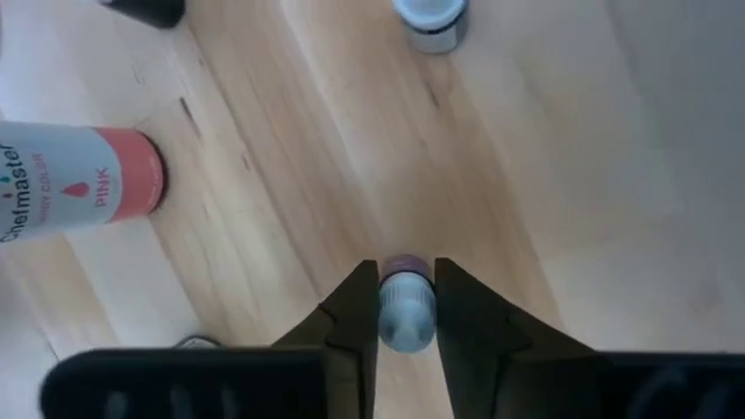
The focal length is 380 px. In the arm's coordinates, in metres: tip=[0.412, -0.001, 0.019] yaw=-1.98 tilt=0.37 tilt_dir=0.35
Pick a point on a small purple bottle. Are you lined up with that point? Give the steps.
Small purple bottle: pixel (406, 313)
Where the gripper would land: (410, 279)
Error right in the picture ≈ 0.003 m
Error up in the picture ≈ -0.002 m
Picture right, in the arm's axes = (cos(yaw), sin(yaw)) = (cos(-1.98), sin(-1.98)) = (-0.398, -0.917)
Picture up, in the arm's axes = (-sin(yaw), cos(yaw)) = (0.917, -0.398)
Move = error right × picture right + error up × picture up = 0.003 × (-0.398, -0.917) + (-0.002) × (0.917, -0.398) = (-0.003, -0.002) m
Goal = tip + move = (0.412, -0.001) + (-0.003, -0.002) = (0.409, -0.003) m
Length of the move = √((-0.003)² + (-0.002)²) = 0.004 m
Lined up (within 0.02 m)? 0.004 < 0.02, so yes
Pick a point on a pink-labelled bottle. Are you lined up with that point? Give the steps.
Pink-labelled bottle: pixel (82, 187)
Where the gripper would land: (410, 279)
Error right in the picture ≈ -0.095 m
Error up in the picture ≈ 0.028 m
Picture right, in the arm's axes = (cos(yaw), sin(yaw)) = (cos(-1.98), sin(-1.98)) = (-0.398, -0.917)
Picture up, in the arm's axes = (-sin(yaw), cos(yaw)) = (0.917, -0.398)
Move = error right × picture right + error up × picture up = -0.095 × (-0.398, -0.917) + 0.028 × (0.917, -0.398) = (0.063, 0.076) m
Goal = tip + move = (0.412, -0.001) + (0.063, 0.076) = (0.475, 0.075) m
Length of the move = √(0.063² + 0.076²) = 0.099 m
Lined up (within 0.02 m)? 0.099 ≥ 0.02, so no
